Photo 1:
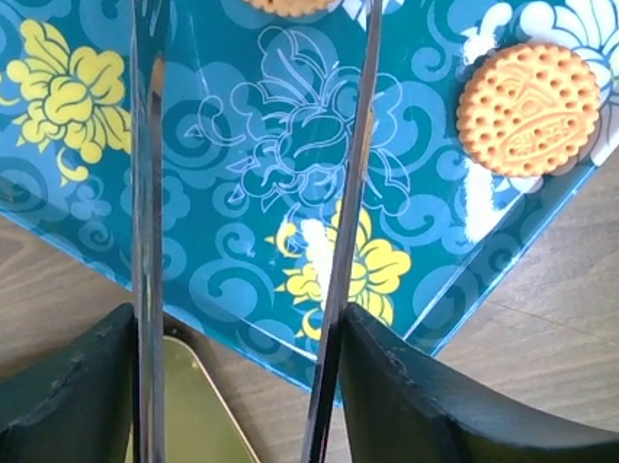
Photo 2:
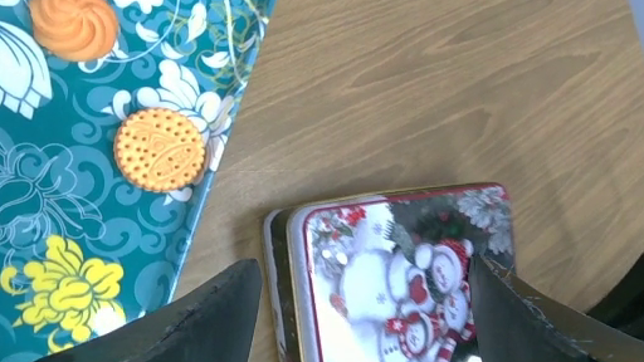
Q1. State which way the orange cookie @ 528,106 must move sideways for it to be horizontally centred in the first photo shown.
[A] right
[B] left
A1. B

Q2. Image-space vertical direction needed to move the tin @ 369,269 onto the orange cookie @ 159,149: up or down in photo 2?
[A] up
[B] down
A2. A

